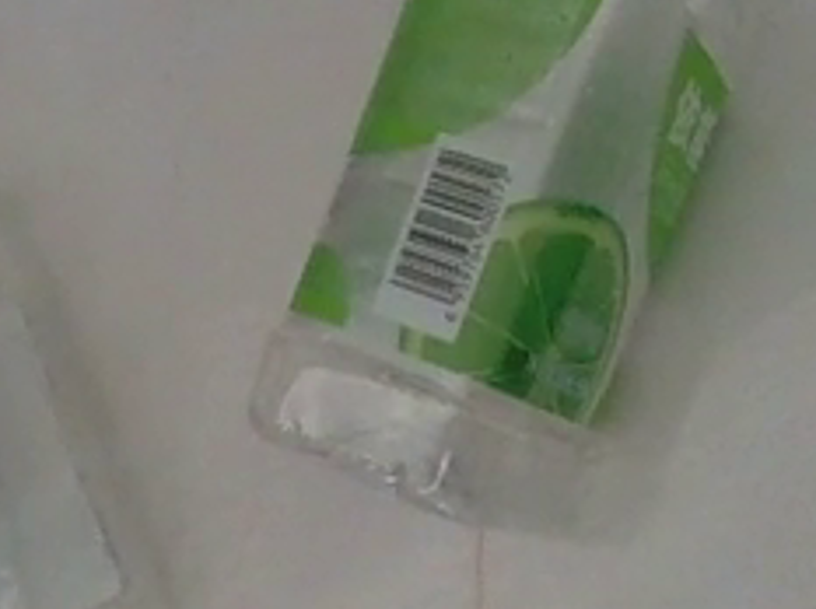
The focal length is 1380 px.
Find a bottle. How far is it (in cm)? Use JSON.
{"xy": [551, 89], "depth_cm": 23.3}
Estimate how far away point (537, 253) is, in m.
0.235
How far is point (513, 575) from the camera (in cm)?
28.8
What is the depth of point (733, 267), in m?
0.274
